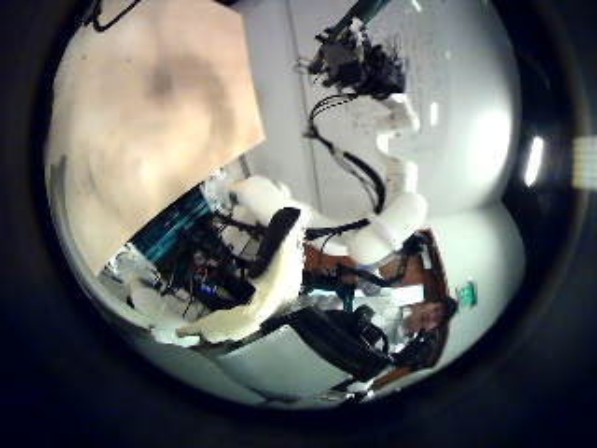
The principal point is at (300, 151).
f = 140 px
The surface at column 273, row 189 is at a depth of 358 mm.
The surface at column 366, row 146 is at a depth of 1109 mm.
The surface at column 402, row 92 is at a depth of 267 mm.
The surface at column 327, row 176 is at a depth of 1327 mm.
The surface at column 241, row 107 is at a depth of 633 mm.
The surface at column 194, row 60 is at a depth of 368 mm.
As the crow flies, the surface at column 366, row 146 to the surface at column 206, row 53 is 1202 mm.
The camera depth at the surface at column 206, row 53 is 407 mm.
